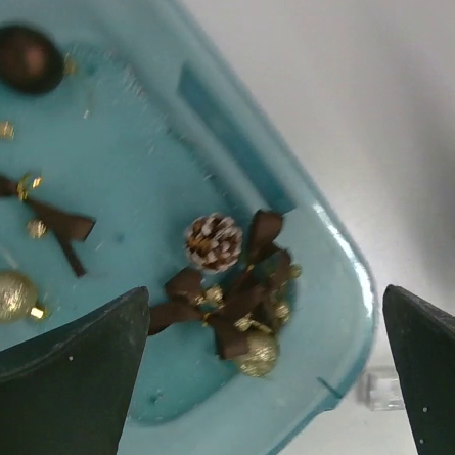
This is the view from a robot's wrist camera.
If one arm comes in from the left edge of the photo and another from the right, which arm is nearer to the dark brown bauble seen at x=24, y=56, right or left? left
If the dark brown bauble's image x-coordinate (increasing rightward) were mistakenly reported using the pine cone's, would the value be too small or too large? too large
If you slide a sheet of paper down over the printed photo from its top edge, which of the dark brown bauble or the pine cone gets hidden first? the dark brown bauble
